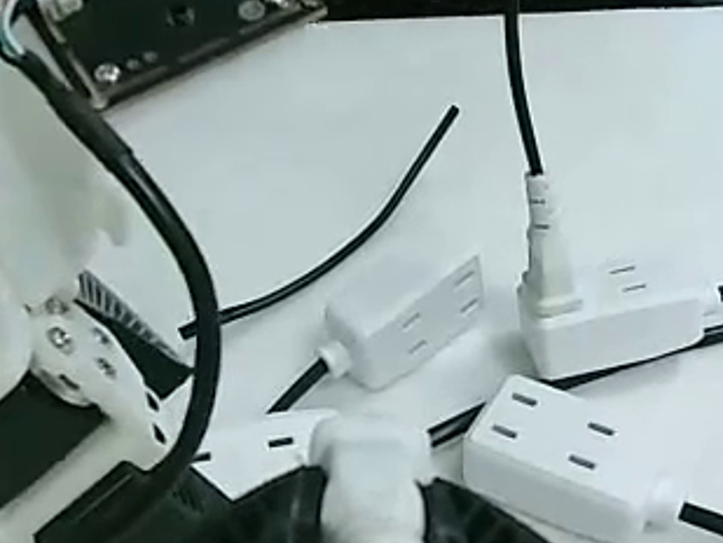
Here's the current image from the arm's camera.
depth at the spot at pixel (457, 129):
39 centimetres
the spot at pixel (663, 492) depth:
25 centimetres
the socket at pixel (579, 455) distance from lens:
26 centimetres
